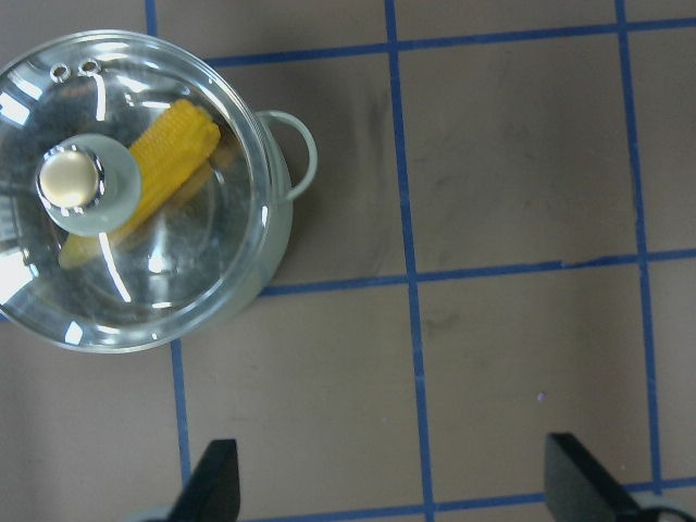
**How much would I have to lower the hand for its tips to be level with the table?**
34.3 cm

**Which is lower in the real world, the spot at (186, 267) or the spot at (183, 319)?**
the spot at (186, 267)

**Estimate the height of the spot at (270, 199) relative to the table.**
12.8 cm

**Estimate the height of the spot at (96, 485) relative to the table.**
0.0 cm

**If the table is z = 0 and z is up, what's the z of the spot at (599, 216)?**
0.0 cm

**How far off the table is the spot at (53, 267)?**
9.4 cm

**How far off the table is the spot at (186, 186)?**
6.2 cm

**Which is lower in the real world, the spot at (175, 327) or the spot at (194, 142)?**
the spot at (194, 142)

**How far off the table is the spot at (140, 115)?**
6.7 cm

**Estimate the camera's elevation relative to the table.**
50.2 cm

